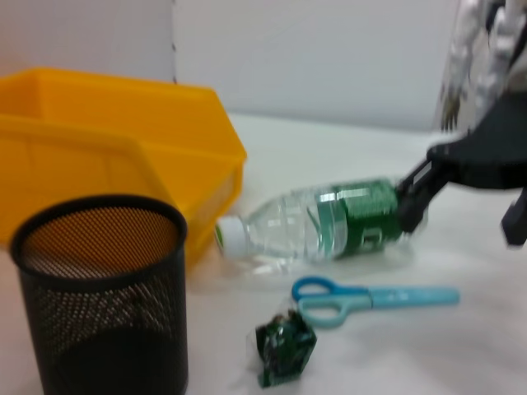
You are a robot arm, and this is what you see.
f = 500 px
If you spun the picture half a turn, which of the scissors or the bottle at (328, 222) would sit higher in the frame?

The scissors

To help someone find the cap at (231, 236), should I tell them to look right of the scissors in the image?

No

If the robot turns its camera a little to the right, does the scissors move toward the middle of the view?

Yes

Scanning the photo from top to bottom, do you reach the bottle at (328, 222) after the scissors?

No

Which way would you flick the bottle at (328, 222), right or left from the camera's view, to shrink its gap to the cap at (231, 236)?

Left

